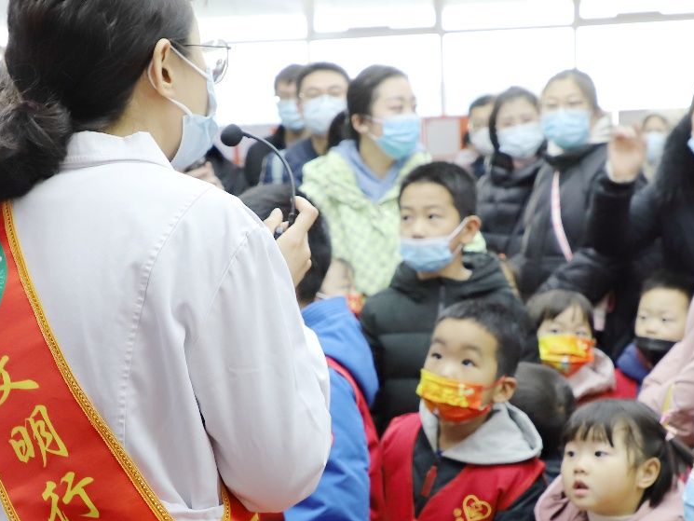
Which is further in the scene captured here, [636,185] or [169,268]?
[636,185]

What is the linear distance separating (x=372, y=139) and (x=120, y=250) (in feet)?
9.40

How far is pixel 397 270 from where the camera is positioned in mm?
2934

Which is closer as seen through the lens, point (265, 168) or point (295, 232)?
point (295, 232)

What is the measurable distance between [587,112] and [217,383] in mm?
2994

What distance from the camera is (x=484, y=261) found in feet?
9.73

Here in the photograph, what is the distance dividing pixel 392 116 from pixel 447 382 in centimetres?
184

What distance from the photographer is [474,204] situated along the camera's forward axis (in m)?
2.93

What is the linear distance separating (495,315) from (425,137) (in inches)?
287

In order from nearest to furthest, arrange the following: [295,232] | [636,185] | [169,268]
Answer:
[169,268] → [295,232] → [636,185]

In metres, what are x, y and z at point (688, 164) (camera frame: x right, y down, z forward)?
(0.85, -0.24, 2.99)

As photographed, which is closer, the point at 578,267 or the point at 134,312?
the point at 134,312

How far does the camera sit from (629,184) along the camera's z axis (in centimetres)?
314

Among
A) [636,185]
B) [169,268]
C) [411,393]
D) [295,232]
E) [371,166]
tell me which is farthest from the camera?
[371,166]

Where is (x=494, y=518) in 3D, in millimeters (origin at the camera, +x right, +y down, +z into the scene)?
(277, 485, 2201)

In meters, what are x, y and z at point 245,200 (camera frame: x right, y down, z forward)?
(-0.18, -0.10, 2.10)

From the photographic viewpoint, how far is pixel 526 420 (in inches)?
90.4

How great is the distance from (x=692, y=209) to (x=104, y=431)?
7.16 ft

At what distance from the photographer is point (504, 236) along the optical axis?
432cm

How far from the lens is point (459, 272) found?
9.50ft

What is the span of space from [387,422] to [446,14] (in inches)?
398

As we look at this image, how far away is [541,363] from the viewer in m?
2.71

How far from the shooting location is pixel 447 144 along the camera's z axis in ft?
31.5
